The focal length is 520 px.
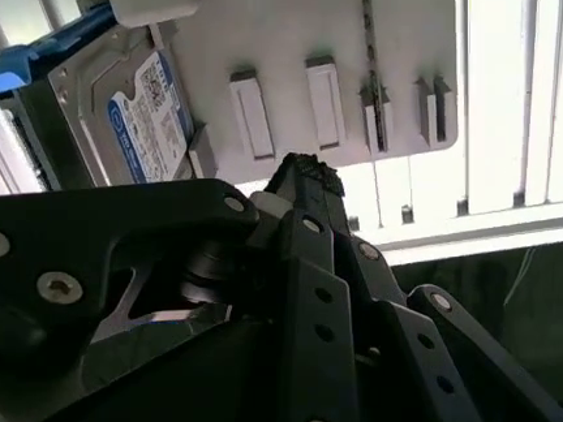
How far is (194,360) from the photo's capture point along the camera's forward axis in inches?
3.01

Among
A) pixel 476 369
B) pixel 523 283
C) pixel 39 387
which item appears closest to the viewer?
pixel 39 387

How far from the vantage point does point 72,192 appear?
0.088 metres

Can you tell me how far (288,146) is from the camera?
34.3cm

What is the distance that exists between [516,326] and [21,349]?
1.634 meters

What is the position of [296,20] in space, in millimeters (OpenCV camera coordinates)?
(9, -111, 302)

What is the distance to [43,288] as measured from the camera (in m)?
0.070

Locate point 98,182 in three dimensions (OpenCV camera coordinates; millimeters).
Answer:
(-70, -11, 196)

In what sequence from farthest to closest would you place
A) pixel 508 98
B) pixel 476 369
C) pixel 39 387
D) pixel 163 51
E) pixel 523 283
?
pixel 523 283 → pixel 508 98 → pixel 163 51 → pixel 476 369 → pixel 39 387

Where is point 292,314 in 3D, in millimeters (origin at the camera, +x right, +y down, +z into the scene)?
(2, 17, 83)

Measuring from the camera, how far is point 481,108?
0.338 m

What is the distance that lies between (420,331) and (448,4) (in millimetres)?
257

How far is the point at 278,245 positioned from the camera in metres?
0.111

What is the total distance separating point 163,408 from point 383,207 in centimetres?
32.6

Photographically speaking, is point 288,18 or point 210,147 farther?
point 210,147

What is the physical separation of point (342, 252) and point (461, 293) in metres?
1.424

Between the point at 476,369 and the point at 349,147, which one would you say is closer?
the point at 476,369

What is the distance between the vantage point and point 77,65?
0.626 feet

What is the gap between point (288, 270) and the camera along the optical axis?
95 millimetres

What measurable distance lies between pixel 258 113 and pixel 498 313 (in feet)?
4.468

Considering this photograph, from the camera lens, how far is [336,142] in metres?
0.334

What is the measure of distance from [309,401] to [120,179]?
16.6cm

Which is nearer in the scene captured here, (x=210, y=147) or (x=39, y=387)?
(x=39, y=387)
